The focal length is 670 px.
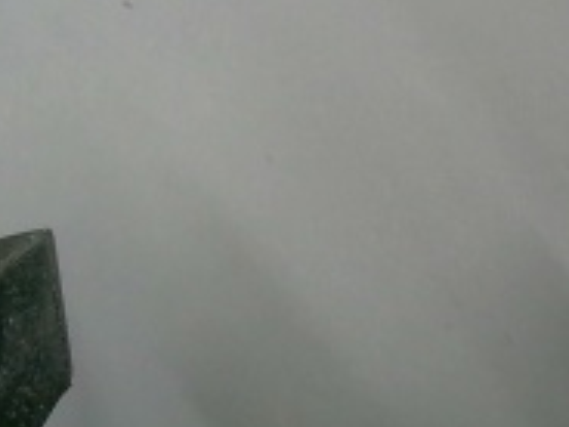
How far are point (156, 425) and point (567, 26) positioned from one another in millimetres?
107

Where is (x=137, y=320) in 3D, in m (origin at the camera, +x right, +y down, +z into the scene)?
(-0.025, 0.019, 0.120)

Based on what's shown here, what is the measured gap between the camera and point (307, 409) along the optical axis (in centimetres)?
11.4

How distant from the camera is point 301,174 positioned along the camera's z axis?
0.125 meters

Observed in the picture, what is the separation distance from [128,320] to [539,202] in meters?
0.077

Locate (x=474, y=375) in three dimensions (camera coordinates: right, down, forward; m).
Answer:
(0.033, 0.028, 0.113)

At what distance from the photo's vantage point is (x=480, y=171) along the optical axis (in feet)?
0.401

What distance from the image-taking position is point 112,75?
13.2cm

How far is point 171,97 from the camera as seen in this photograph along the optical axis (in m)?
0.130

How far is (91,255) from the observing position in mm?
123

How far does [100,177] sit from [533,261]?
8.0 centimetres

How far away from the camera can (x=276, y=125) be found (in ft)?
0.418

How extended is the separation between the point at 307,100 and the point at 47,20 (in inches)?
2.12

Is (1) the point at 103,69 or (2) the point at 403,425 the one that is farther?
(1) the point at 103,69

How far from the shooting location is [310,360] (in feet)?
0.380

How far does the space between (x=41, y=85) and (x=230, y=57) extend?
1.43 inches

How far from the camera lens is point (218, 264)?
0.398 feet

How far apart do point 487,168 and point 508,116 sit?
0.011 meters

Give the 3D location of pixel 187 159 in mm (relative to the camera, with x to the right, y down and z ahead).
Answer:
(-18, -10, 127)
